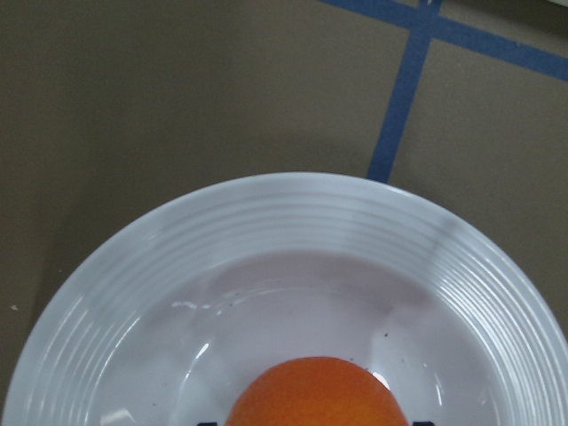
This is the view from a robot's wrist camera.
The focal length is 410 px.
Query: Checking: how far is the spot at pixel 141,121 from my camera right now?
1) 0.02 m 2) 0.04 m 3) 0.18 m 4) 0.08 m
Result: 3
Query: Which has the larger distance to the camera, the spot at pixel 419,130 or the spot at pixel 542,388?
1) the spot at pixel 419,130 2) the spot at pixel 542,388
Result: 1
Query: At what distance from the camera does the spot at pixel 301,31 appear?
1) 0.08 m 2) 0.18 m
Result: 2
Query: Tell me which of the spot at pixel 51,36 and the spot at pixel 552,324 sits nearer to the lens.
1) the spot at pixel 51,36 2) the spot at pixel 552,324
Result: 2
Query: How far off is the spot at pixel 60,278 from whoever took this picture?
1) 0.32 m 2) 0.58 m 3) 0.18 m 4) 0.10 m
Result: 3
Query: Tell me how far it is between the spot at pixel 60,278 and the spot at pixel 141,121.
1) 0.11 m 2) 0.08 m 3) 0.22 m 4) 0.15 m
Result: 2
